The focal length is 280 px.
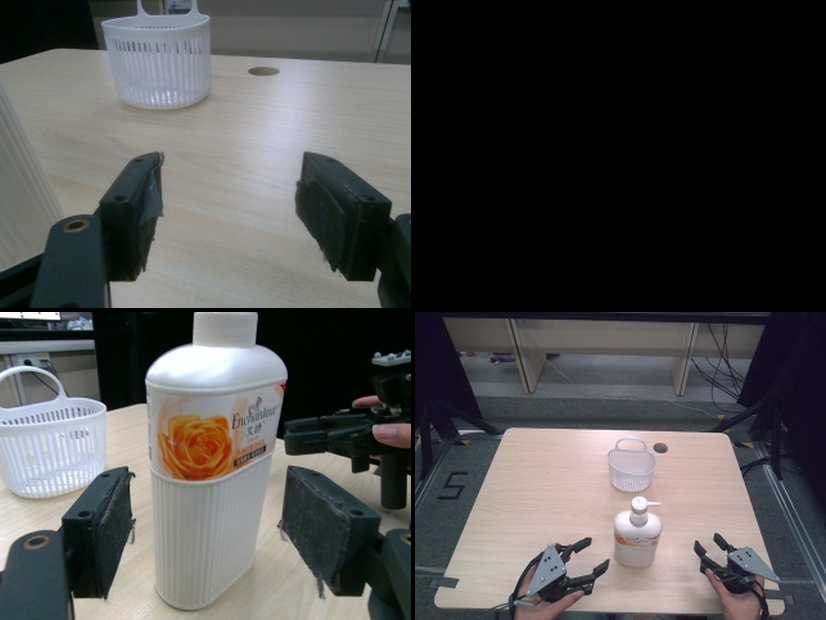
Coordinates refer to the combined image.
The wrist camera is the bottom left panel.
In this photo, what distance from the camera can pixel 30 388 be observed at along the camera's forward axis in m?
1.499

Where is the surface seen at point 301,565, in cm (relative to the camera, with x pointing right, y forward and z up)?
(8.7, 26.1, -9.1)

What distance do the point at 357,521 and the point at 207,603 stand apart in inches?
6.75

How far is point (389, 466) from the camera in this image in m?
0.310

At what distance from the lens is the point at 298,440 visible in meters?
0.304

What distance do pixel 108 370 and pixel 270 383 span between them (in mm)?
1417

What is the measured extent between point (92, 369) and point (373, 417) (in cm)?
179.8

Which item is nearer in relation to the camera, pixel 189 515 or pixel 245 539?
pixel 189 515

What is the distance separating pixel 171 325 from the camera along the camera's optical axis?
1.334 m

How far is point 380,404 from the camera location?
329mm

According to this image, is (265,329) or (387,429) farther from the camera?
(265,329)

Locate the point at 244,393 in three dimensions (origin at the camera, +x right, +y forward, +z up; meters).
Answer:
(0.020, 0.149, 0.038)

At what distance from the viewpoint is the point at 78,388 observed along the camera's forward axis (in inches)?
67.60

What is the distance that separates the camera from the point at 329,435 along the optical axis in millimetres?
292

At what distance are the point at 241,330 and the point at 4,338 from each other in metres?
1.169

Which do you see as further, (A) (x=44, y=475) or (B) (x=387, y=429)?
(A) (x=44, y=475)

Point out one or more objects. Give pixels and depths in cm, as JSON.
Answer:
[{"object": "orange rose label", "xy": [199, 443], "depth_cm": 14.6}]

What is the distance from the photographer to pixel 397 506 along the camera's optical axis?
32.7 centimetres
